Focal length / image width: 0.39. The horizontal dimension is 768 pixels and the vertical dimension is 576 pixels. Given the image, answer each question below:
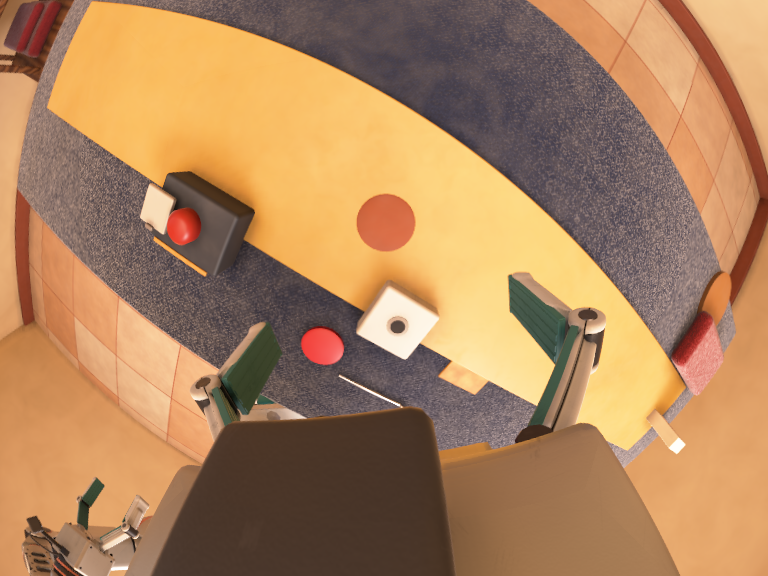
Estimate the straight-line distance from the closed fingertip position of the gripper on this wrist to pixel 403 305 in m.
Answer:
0.24

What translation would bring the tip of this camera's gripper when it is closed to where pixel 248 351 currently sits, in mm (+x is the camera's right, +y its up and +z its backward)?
(-74, -16, 28)

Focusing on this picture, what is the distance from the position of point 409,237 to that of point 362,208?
0.07m

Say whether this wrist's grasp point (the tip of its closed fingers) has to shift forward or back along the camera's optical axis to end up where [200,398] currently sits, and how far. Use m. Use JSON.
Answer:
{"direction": "back", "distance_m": 0.061}

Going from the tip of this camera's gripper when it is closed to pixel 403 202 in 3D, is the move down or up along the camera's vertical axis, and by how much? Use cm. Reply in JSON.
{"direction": "up", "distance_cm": 13.1}

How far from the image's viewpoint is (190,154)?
1.164 feet

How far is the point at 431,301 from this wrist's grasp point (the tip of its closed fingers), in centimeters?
27.4

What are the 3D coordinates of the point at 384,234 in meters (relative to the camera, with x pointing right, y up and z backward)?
(0.001, 0.073, -0.400)

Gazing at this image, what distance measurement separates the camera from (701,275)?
41.6cm

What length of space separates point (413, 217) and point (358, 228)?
0.08m

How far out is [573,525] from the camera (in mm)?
27

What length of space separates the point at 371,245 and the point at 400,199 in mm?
75

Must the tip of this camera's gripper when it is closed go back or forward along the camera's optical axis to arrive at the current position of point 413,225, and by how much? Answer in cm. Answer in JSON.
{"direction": "forward", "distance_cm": 22.3}

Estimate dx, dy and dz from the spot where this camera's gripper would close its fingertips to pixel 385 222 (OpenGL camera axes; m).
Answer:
(-0.001, 0.105, -0.222)

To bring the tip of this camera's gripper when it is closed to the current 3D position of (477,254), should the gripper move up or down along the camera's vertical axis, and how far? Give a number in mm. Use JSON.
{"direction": "up", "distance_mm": 65}

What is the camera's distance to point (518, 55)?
0.998 ft

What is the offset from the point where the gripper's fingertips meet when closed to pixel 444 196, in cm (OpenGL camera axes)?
(7.9, 14.0, -20.9)

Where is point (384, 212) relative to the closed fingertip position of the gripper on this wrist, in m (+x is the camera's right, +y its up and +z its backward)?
(-0.002, 0.118, -0.217)

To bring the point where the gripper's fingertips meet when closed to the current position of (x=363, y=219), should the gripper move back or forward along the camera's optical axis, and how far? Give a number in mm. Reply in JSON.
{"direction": "forward", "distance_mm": 221}

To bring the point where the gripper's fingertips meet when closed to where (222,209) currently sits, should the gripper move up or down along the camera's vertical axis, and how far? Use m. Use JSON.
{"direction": "up", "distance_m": 0.118}
